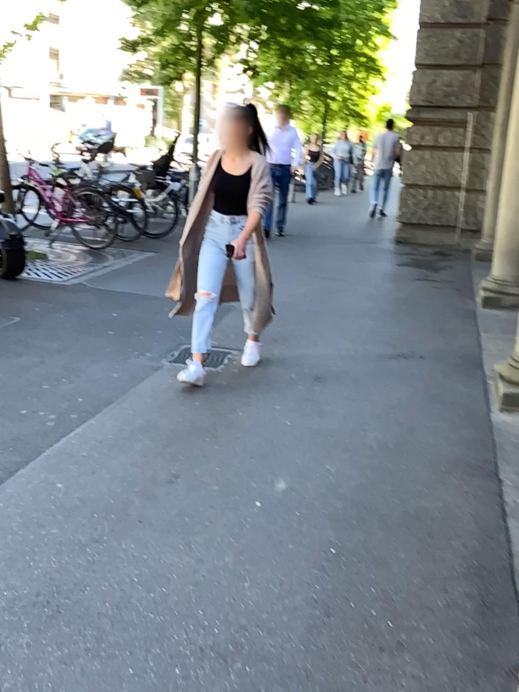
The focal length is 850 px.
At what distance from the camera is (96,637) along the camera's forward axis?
2.37 m

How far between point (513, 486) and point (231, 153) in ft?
7.74

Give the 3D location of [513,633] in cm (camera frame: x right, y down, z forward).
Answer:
(73, 83, 251)

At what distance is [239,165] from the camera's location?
475 centimetres

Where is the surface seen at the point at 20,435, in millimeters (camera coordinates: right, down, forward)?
(-1077, 402, 3831)

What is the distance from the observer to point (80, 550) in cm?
285

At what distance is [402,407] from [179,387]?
124 centimetres

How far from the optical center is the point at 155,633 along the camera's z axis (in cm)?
242

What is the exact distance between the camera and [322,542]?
3012 mm

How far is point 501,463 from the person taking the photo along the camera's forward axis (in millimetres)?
3827

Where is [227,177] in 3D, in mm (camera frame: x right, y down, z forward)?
(-182, -956, 4787)

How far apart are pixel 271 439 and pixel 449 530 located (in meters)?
1.13

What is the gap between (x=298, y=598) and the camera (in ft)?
8.68

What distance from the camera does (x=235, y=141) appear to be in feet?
15.5

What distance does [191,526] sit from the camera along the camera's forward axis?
10.1ft
